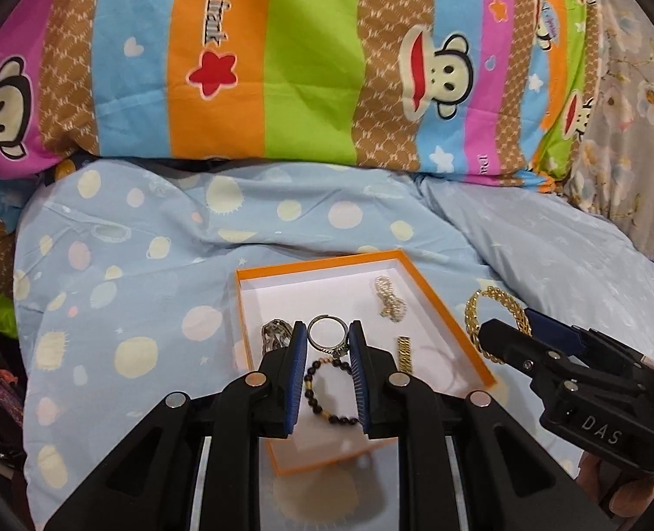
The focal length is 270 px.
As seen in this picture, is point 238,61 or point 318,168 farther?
point 318,168

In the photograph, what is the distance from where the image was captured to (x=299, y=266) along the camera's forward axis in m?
0.297

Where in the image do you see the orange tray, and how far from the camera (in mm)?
[433,368], 242 mm

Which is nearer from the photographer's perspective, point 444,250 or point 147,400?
point 147,400

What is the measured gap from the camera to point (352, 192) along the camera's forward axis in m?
0.369

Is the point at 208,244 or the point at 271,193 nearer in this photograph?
the point at 208,244

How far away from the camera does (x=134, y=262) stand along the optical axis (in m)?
0.306

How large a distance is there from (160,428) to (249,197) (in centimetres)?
34.8

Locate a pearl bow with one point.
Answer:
[389, 300]

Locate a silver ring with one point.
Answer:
(325,337)

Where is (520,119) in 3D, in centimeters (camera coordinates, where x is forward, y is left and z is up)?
(50.3, -52.3, 39.1)

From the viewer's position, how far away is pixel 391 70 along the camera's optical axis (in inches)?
13.12

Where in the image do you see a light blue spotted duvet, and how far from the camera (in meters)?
[143,289], 0.260 meters

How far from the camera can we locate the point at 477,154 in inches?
19.94

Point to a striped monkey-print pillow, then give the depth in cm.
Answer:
[283,72], 30.1 cm

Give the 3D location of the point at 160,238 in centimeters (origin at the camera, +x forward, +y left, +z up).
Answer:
(32.7, 23.5, 3.7)

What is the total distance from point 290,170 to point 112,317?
30.7cm

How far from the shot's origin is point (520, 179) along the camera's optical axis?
1.920ft

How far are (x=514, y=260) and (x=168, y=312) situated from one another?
476 millimetres

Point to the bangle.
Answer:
(496, 315)

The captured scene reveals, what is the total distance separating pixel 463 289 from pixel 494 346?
0.227 metres

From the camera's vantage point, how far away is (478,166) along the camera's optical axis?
1.679ft

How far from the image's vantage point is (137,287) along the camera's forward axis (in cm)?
26.0
